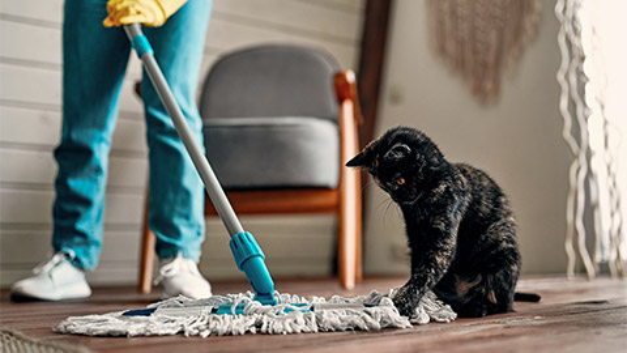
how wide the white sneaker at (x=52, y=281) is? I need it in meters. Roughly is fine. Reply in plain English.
In reality, the white sneaker at (x=52, y=281) is 0.10 m wide.
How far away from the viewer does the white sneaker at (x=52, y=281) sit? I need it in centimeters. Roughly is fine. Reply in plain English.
Measured from the camera, the white sneaker at (x=52, y=281) is 216 cm away.
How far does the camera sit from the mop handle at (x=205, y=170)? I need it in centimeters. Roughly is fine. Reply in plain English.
The mop handle at (x=205, y=170) sits 180 cm from the camera.
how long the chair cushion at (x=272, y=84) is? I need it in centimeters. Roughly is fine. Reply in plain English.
Measured end to end, the chair cushion at (x=272, y=84) is approximately 47 cm.
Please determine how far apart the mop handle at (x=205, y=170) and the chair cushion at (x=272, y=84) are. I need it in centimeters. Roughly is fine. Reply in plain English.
The vector from the mop handle at (x=205, y=170) to the chair cushion at (x=272, y=84) has a length of 154 cm.
